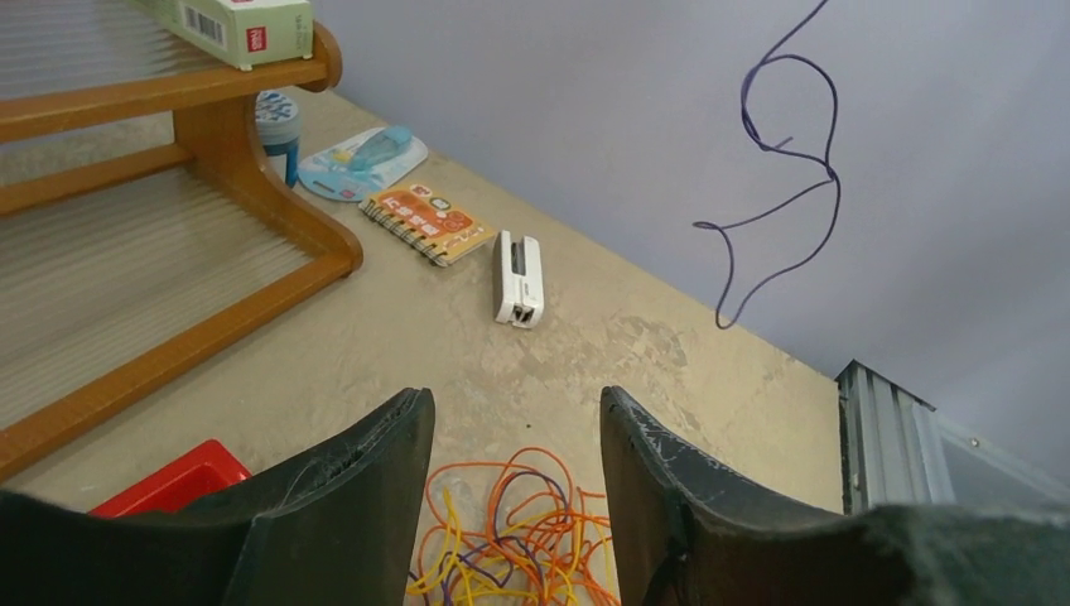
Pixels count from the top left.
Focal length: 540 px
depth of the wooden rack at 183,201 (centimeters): 42.8
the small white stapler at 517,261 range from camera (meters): 0.494
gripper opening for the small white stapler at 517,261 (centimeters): 4.2
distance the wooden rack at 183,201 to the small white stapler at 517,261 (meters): 0.275
